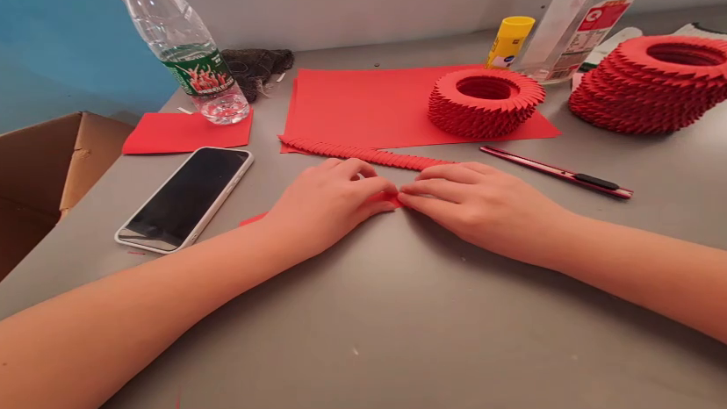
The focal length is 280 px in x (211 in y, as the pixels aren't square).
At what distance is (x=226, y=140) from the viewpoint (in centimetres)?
31.9

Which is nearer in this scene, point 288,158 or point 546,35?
point 288,158

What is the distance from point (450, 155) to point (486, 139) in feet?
0.18

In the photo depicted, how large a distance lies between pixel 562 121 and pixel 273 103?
14.77 inches

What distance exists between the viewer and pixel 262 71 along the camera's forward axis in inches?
15.26

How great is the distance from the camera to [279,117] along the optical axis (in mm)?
352

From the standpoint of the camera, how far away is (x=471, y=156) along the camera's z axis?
301mm

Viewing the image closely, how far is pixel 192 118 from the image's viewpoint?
1.119 feet

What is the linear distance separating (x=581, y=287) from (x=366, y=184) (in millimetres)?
175

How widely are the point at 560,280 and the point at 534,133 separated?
0.654 feet

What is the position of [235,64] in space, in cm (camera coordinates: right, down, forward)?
(-20.3, -29.3, 37.6)

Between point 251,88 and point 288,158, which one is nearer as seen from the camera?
point 288,158

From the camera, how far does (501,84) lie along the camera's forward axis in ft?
1.00

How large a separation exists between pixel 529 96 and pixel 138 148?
44.7 cm

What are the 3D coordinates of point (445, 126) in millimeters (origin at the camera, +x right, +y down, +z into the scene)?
(95, -119, 312)

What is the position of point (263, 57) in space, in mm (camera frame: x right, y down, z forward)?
(-163, -320, 390)

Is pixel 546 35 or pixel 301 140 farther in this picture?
pixel 546 35

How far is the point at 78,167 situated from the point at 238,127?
28.2 cm

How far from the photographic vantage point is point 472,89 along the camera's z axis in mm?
318

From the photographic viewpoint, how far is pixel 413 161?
0.944 feet

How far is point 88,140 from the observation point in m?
0.42
